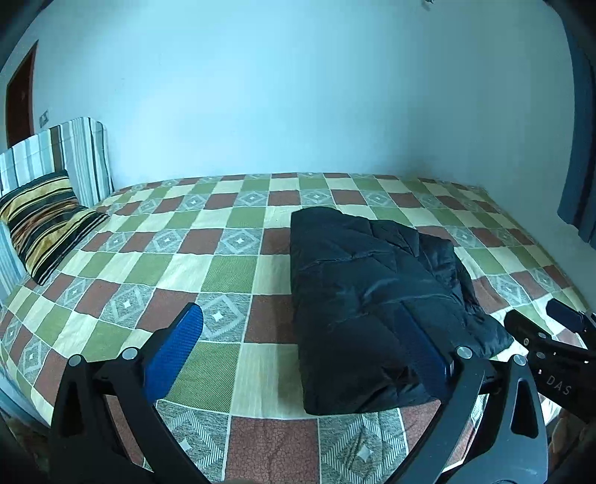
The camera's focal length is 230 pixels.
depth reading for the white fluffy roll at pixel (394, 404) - not in the image
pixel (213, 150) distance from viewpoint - 33 inches
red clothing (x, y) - not visible
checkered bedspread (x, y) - (224, 238)
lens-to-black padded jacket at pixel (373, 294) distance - 10 inches
